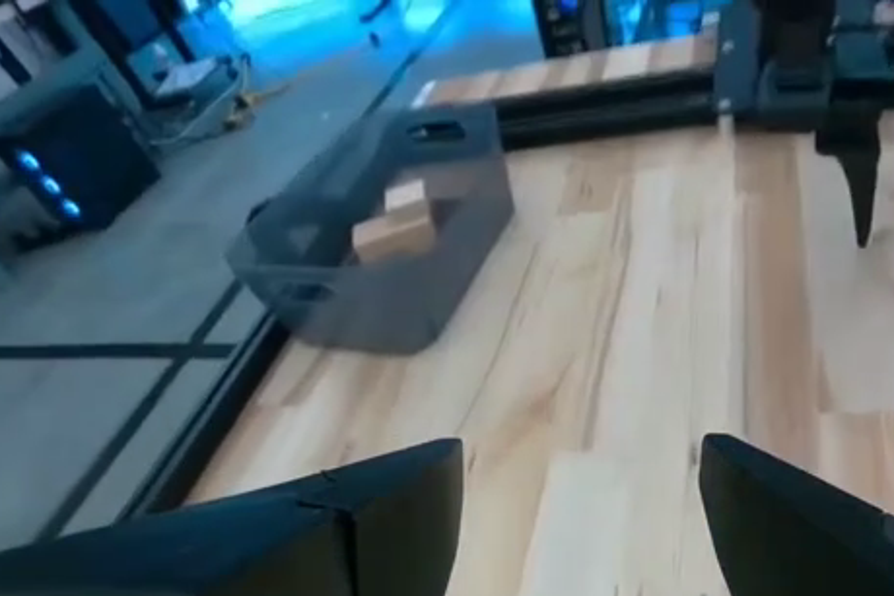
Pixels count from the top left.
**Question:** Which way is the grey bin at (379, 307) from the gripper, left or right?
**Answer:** Left.

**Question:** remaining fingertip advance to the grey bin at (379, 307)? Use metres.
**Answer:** ~0.287 m.

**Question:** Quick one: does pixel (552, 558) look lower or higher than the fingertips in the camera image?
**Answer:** Lower.

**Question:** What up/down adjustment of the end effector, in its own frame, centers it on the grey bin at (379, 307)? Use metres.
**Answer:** Down: 0.051 m.

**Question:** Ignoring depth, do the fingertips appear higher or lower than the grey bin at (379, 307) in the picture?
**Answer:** Lower.

